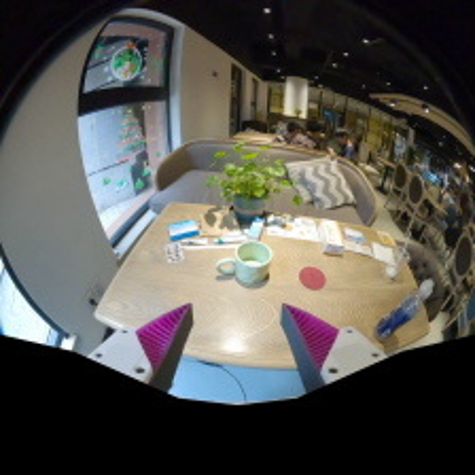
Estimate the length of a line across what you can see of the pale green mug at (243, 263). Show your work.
True span ≈ 11.1 cm
Edge pixels: (243, 244), (243, 283)
Apparent span = 283 − 244 = 39 px
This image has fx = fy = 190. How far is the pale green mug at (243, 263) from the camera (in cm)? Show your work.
Depth = focal length × true span / apparent span = 190 × 11.1 / 39 = 54.1 cm
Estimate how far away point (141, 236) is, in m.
1.307
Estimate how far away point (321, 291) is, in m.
0.499
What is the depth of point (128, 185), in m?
1.276
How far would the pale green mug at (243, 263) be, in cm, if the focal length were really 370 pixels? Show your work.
Depth = focal length × true span / apparent span = 370 × 11.1 / 39 = 105.3 cm
